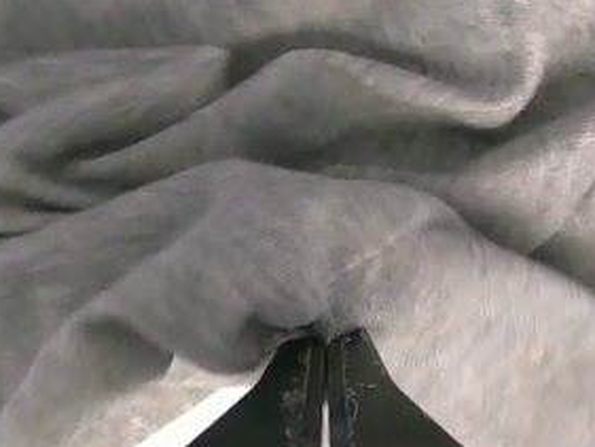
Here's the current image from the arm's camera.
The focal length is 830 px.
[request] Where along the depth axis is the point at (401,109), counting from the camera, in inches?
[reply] 6.1 in
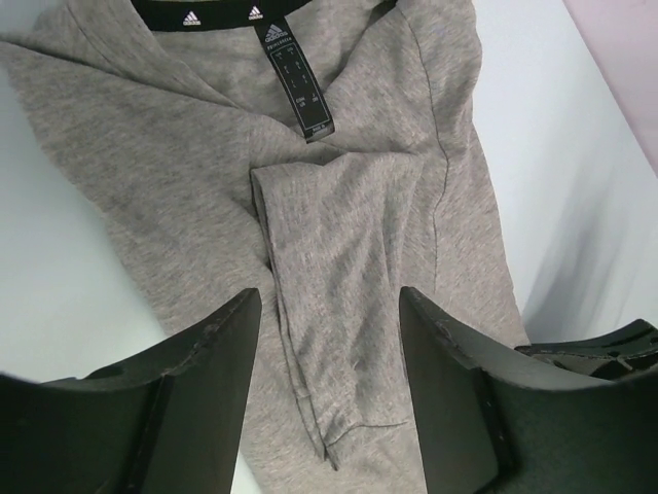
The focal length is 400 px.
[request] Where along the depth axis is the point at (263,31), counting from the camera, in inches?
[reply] 7.6 in
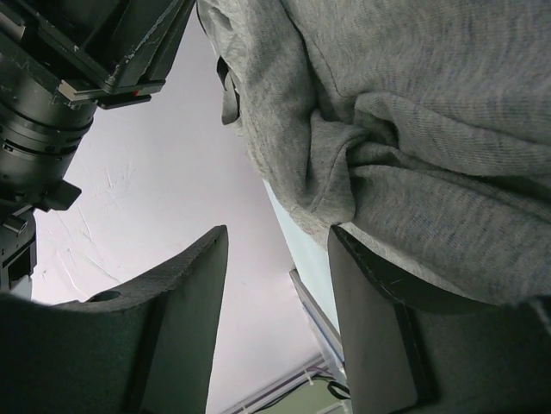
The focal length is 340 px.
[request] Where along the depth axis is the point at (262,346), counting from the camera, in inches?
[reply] 26.3 in
